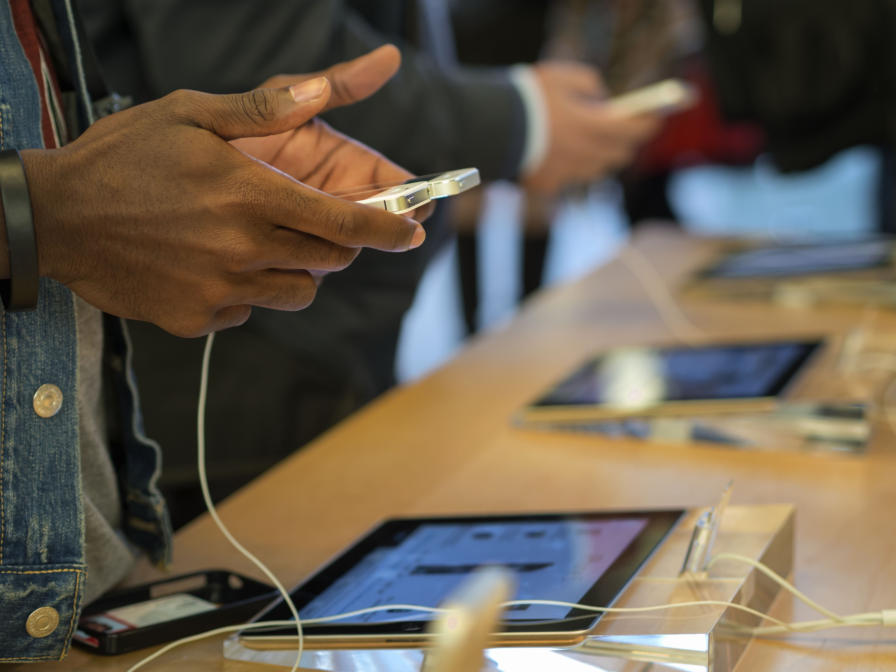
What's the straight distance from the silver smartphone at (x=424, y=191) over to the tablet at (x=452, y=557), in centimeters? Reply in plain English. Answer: approx 23.2 centimeters
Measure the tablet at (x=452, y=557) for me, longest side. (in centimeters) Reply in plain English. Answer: Best guess, 24.8 centimeters.
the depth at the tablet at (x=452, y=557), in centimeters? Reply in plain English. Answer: Roughly 86.9 centimeters from the viewpoint.
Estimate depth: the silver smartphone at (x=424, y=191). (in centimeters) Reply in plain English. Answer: It's roughly 74.8 centimeters from the lens.
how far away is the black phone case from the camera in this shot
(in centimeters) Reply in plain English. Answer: 89.7 centimeters, roughly.
